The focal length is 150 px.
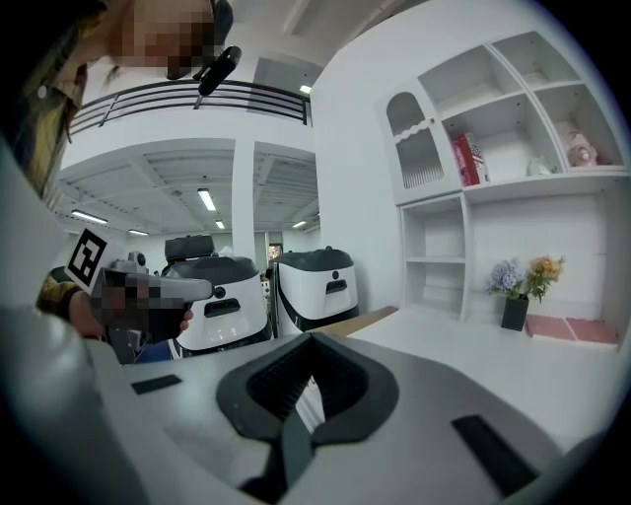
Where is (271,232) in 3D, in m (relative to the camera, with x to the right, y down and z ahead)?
(-1.368, -0.709, 4.392)

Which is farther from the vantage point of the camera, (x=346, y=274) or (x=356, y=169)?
(x=356, y=169)

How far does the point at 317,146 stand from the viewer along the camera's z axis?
1633mm

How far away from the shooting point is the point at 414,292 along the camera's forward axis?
668 mm

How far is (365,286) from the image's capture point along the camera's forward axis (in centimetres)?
116.7

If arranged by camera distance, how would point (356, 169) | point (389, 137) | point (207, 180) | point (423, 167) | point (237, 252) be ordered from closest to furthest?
point (423, 167)
point (389, 137)
point (356, 169)
point (237, 252)
point (207, 180)

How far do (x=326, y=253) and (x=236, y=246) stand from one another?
894 mm

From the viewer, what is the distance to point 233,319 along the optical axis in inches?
24.63

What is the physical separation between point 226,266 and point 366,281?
0.989m

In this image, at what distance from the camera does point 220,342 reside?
0.554 m

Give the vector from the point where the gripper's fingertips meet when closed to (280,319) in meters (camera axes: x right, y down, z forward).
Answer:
(-0.240, 0.382, 0.852)

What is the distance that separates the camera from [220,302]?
0.583 metres

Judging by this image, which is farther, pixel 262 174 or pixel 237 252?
pixel 262 174

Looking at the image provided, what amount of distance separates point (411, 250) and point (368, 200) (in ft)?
1.918

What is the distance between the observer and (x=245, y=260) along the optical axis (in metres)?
0.749

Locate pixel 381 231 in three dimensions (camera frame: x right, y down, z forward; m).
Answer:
(0.457, -0.172, 0.998)

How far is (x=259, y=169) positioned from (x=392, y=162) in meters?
2.314

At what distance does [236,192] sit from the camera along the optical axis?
4.204 feet

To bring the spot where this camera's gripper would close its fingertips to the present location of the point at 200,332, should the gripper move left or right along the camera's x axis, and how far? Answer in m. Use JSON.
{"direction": "left", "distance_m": 0.501}

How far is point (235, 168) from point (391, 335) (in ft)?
5.857

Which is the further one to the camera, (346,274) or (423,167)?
(346,274)

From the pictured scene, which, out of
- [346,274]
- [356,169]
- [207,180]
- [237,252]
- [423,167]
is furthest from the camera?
[207,180]

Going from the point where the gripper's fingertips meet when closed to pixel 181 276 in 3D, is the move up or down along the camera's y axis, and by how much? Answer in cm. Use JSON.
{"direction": "down", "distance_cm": 3.7}

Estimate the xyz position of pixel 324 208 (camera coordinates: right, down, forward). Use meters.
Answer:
(0.094, -0.528, 1.625)

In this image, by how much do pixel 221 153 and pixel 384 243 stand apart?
2386 mm

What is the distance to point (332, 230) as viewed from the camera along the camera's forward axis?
1.527 m

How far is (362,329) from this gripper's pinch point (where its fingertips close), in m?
0.508
